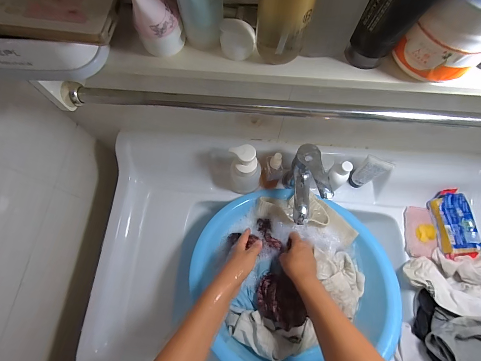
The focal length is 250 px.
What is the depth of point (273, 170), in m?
0.520
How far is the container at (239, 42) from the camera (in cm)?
23.0
